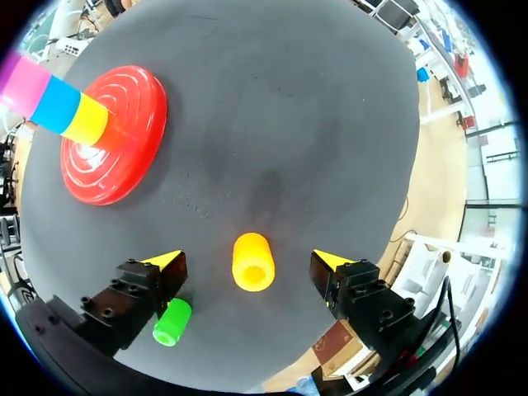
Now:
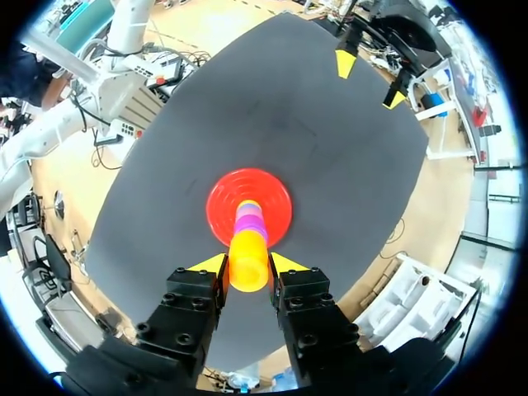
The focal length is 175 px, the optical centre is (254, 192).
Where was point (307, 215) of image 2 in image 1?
[195, 114]
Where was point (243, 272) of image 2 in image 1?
moved
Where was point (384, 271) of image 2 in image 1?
[395, 257]
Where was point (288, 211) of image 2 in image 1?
[145, 105]
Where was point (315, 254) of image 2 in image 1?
[232, 205]
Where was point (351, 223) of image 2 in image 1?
[314, 123]
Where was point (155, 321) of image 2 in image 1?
on the gripper
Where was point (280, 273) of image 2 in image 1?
on the gripper
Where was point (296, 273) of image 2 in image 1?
on the gripper
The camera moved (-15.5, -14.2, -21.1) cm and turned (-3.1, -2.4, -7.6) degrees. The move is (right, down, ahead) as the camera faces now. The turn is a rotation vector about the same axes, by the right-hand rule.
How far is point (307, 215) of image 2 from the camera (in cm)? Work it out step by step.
Same point in image 1: (195, 114)
Lens distortion: too large to triangulate
Depth by eye ≈ 36.2 cm
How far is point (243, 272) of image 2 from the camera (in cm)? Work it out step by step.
Same point in image 1: it moved, so can't triangulate
Depth by eye ≈ 11.2 cm
